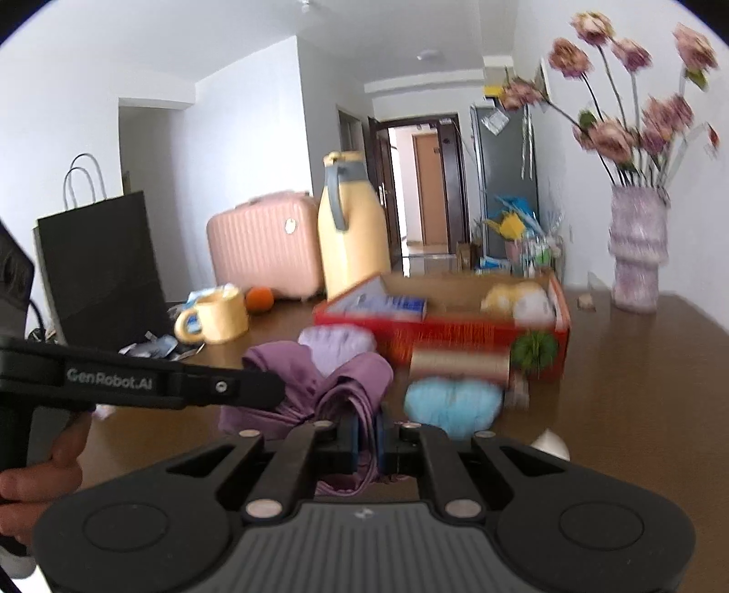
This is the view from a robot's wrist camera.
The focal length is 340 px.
1. Given point (x=634, y=478) and point (x=200, y=146), return the one farther from the camera.
Point (x=200, y=146)
2. So how far away from us is point (x=423, y=370) in this picture? Answer in centimeters.
33.1 cm
3. Depth check: which is nearer the camera, point (x=490, y=274) or point (x=559, y=338)?
Point (x=559, y=338)
4. Please report the distance between the lens and point (x=433, y=60). Answer in centimeters.
306.0 cm
5. How much distance lies between point (x=634, y=478) and point (x=490, y=274), point to point? Answer in centimeters.
42.2 cm
6. Kindly provide the distance between point (x=559, y=338) and point (x=176, y=432). Answer in centimeters.
44.7 cm
7. What's the distance to point (x=176, y=432) from the camera position? Answer in centimeters.
33.8 cm
8. How far off is point (x=200, y=146) from point (x=433, y=60)? Answer in centimeters.
287.6 cm
